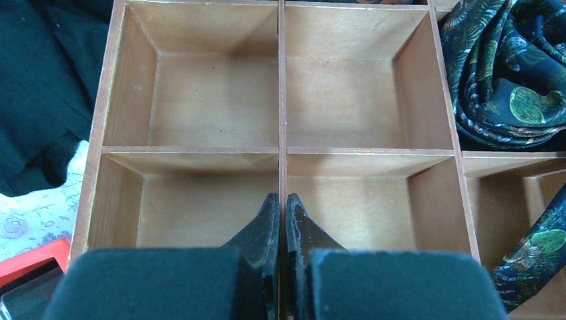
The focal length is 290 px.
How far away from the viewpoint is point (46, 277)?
23.6cm

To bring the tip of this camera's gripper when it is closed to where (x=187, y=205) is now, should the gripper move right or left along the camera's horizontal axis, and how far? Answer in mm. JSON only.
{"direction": "left", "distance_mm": 56}

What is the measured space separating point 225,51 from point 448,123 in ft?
0.453

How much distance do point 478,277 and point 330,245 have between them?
0.051 meters

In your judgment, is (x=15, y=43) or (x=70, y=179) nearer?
(x=15, y=43)

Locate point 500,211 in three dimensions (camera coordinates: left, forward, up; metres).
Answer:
(-0.131, 0.173, -0.029)

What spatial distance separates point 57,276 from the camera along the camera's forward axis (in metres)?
0.242

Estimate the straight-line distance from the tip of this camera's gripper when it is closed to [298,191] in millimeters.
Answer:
22

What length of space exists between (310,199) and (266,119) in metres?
0.056

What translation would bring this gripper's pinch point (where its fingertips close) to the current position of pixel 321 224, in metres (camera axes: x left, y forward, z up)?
(-0.021, 0.017, -0.017)

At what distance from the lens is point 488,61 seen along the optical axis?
143mm

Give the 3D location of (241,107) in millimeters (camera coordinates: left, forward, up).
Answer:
(28, 181, 35)

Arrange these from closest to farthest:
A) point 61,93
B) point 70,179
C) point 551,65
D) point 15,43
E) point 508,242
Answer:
point 551,65
point 508,242
point 15,43
point 61,93
point 70,179

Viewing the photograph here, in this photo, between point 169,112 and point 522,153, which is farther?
point 169,112

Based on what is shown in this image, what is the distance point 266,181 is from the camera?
6.67 inches

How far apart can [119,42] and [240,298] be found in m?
0.157

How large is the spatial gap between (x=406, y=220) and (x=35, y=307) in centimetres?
28.7

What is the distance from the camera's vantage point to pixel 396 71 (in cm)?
19.1

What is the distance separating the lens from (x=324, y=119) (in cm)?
18.1

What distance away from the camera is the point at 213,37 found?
17.4 centimetres

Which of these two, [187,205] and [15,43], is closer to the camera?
[187,205]

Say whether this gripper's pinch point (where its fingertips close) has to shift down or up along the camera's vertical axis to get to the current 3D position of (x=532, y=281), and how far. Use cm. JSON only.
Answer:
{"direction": "down", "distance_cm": 4.2}

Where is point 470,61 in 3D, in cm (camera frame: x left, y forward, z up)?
(-9.5, 14.7, 5.2)

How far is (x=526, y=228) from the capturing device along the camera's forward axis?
0.170m

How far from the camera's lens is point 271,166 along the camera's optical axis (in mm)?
150

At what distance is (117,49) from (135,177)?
6.7 centimetres

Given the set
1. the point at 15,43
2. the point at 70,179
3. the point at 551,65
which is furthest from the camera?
the point at 70,179
